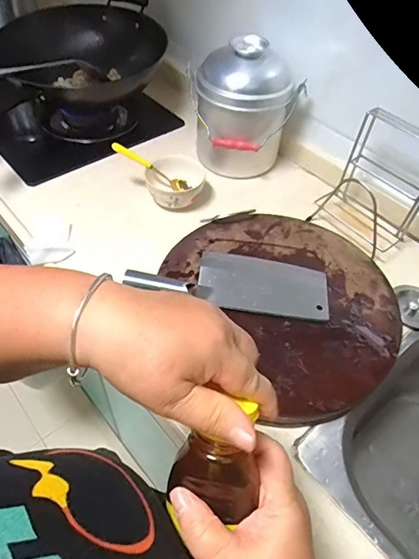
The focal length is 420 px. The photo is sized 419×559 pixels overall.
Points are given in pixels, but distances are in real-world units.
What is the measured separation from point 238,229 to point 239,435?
0.547m

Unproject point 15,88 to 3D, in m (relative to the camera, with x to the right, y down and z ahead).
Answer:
(-0.397, -0.391, 0.854)

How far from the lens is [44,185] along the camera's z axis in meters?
0.870

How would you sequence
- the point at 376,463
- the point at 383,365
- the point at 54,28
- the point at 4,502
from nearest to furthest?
the point at 4,502
the point at 383,365
the point at 376,463
the point at 54,28

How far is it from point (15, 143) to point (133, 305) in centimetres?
144.2

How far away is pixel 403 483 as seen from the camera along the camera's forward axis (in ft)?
2.354

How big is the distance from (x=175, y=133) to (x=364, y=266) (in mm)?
582

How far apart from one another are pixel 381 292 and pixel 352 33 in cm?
51.7

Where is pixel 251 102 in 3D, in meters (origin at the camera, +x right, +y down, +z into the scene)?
(0.081, -0.338, 0.796)

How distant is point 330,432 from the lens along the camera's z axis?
0.561 meters

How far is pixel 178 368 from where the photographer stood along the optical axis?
0.221m

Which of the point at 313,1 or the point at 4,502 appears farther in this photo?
the point at 313,1

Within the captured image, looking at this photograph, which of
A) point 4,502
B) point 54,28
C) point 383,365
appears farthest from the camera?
point 54,28

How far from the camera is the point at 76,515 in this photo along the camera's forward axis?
21.8 centimetres

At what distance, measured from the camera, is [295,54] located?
86.0cm

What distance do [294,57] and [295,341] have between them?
0.613 meters

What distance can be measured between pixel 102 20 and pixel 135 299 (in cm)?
114.5

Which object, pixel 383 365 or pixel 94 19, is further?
pixel 94 19

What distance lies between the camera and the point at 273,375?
1.851 ft

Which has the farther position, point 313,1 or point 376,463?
point 313,1

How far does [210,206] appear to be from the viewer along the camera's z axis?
2.803ft

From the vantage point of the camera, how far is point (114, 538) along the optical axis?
22.0 centimetres

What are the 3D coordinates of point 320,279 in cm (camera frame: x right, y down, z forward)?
(18.1, 0.0, 67.7)
